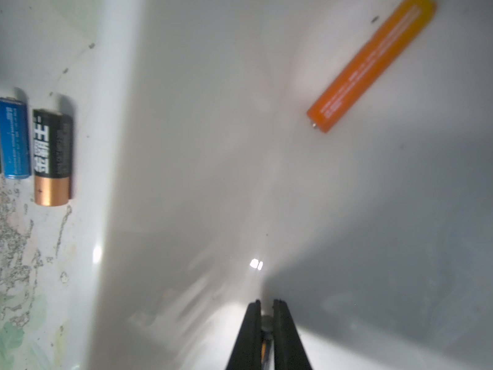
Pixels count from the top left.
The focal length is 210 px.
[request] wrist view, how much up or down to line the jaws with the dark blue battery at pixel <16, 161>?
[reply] Target offset 45 mm up.
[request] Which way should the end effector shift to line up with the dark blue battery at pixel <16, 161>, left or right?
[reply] I'd say left.
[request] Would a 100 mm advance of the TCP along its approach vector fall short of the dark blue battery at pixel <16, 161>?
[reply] No
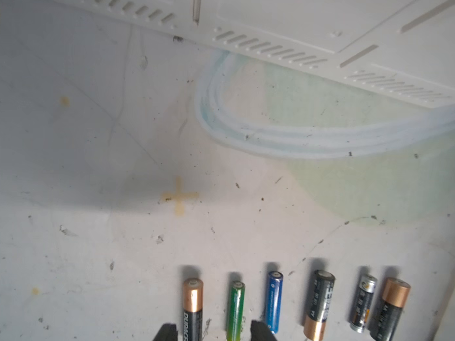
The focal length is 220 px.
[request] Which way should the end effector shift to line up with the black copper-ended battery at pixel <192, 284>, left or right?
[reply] I'd say left.
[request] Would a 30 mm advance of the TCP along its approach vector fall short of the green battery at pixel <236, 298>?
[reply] Yes
